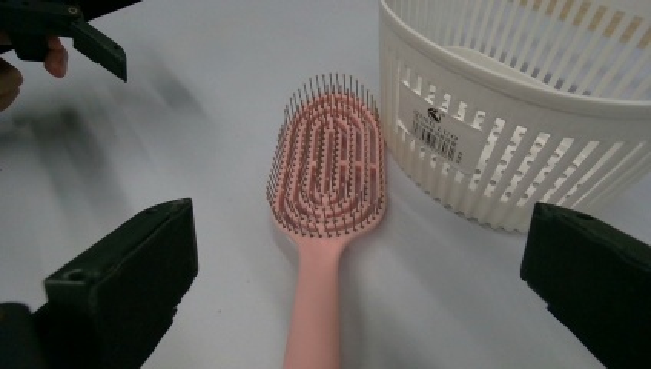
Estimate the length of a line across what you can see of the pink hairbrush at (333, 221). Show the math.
True size ≈ 5.8 cm
Opposite edges: (278, 224), (379, 219)
Size in the image = √((379 − 278)² + (224 − 219)²) = 101 px
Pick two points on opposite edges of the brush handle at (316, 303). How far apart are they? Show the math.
True size ≈ 2.1 cm
Opposite edges: (294, 303), (339, 305)
Size in the image = √((339 − 294)² + (305 − 303)²) = 45 px
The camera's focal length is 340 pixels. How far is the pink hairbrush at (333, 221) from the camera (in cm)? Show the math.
Depth = focal length × true size / size in the image = 340 × 5.8 / 101 = 19.5 cm
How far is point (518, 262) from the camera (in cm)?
17.9
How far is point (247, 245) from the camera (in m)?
0.204
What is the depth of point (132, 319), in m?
0.062
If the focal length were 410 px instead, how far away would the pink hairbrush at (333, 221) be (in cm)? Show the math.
Depth = focal length × true size / size in the image = 410 × 5.8 / 101 = 23.5 cm
